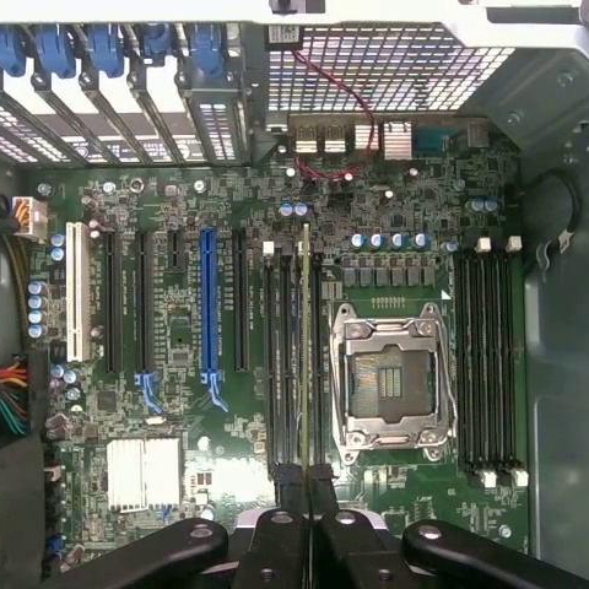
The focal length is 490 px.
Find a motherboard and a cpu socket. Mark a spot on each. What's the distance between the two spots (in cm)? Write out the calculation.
Motherboard: pixel (184, 336), depth ≈ 31.0 cm
Cpu socket: pixel (394, 401), depth ≈ 31.0 cm
Offset across the image ≈ 14.1 cm
Depth offset = 31.0 - 31.0 = 0.0 cm
Distance = √(offset across the image² + depth offset²) = √(14.1² + 0.0²) = 14.1 cm
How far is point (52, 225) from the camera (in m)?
0.31
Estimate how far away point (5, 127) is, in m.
0.24
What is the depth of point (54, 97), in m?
0.21
